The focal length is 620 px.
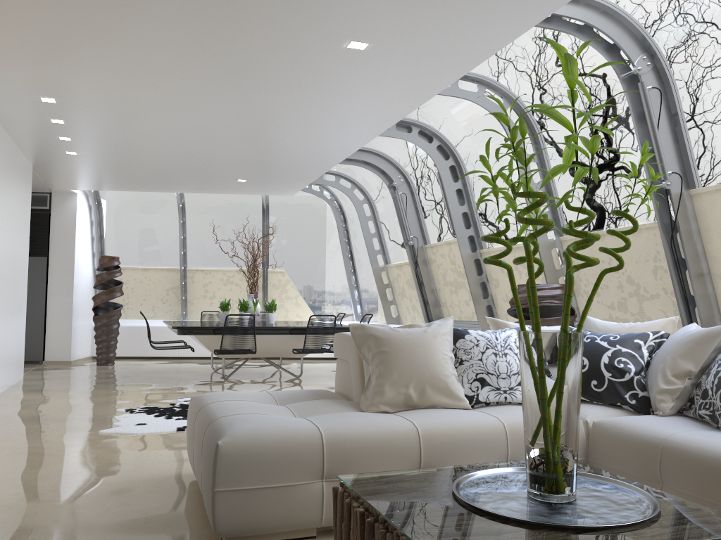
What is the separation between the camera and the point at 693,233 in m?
4.72

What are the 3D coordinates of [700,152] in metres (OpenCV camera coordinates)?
(2.51, -0.86, 4.61)

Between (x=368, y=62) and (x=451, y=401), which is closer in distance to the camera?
(x=451, y=401)

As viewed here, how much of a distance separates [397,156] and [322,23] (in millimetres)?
4631

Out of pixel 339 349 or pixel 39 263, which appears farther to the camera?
pixel 39 263

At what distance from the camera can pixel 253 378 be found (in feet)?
28.6

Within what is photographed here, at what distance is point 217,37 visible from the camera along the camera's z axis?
4.41 metres

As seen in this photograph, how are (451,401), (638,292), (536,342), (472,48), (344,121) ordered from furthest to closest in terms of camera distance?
(344,121)
(638,292)
(472,48)
(451,401)
(536,342)

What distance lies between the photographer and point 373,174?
9768 mm

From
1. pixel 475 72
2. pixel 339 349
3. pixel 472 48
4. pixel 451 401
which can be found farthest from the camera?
pixel 475 72

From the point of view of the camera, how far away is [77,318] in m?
10.8

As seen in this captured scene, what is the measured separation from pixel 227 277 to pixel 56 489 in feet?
28.7

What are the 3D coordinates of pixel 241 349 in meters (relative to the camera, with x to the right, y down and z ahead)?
(-1.41, 0.94, 7.36)

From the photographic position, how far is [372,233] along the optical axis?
10.9m

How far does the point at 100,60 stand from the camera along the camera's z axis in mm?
4834

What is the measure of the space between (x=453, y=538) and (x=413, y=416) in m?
1.45

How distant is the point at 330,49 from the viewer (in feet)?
15.1

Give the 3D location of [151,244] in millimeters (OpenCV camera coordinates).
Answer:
(-3965, -487, 11820)

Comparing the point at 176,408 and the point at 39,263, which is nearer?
the point at 176,408

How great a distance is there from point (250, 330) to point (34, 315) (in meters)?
4.90

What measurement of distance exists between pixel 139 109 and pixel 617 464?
5.20 metres

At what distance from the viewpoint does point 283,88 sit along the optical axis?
214 inches

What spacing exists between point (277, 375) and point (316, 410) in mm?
6015
